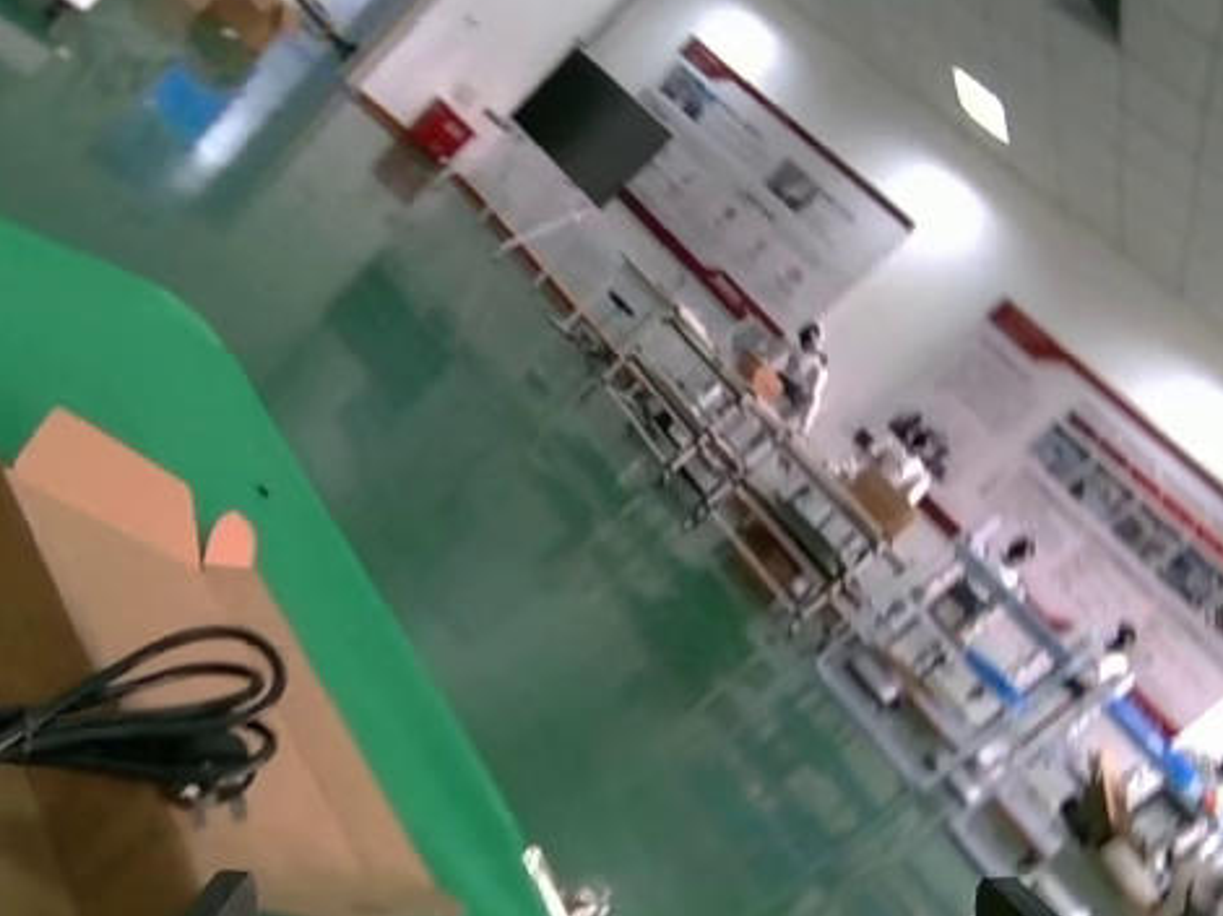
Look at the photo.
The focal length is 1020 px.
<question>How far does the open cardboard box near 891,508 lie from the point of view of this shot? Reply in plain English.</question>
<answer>Roughly 194.0in from the viewpoint.</answer>
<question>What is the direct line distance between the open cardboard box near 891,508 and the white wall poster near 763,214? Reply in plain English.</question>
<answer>It comes to 85.6in.</answer>
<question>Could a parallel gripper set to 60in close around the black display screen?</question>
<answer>Yes</answer>
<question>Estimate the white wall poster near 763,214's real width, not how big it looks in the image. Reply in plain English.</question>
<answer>Approximately 57.2in.</answer>
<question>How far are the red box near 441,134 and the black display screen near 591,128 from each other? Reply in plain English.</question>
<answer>About 37.3in.</answer>
